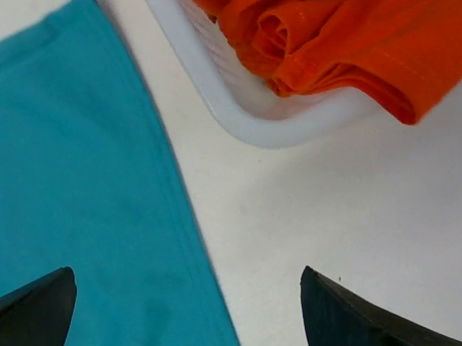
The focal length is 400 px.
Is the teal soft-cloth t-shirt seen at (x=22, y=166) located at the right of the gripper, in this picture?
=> No.
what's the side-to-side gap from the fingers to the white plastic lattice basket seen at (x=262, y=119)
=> Right 4 centimeters.
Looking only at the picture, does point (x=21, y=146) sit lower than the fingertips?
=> No.
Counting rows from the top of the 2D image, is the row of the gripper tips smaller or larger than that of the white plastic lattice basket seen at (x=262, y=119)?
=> Larger.
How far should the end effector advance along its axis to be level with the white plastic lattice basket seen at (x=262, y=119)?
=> Roughly 9 centimeters.
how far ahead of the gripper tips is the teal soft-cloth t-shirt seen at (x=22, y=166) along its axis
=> Roughly 16 centimeters.
